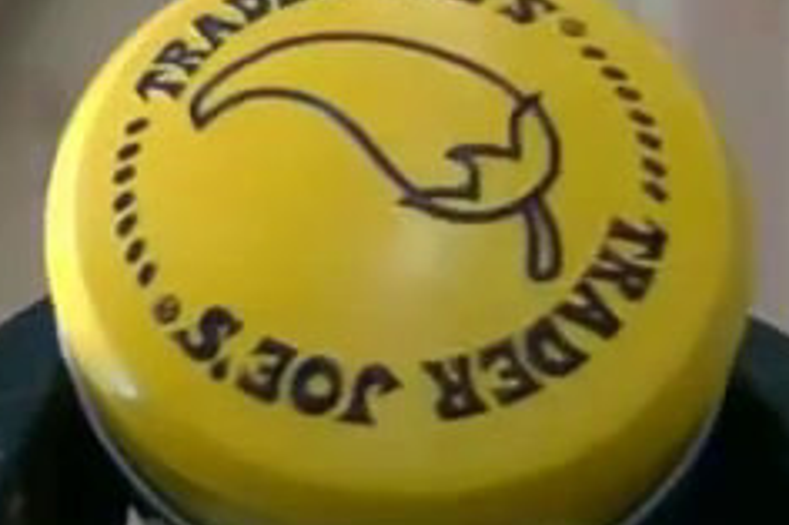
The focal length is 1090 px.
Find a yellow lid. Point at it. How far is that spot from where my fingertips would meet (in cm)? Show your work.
Where the fingertips would meet: at (351, 304), depth ≈ 11.0 cm
Yellow lid: at (396, 255), depth ≈ 6.8 cm
Forward = object depth - fingertip depth = 6.8 - 11.0 = -4.2 cm
Right of the fingertips ≈ -0.1 cm
Down from the fingertips ≈ -1.0 cm
Distance = √(forward² + right² + down²) = √((-4.2)² + (-0.1)² + (-1.0)²) = 4.3 cm
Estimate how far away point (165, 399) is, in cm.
6.5
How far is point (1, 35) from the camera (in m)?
0.323
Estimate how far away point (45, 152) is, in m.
0.296
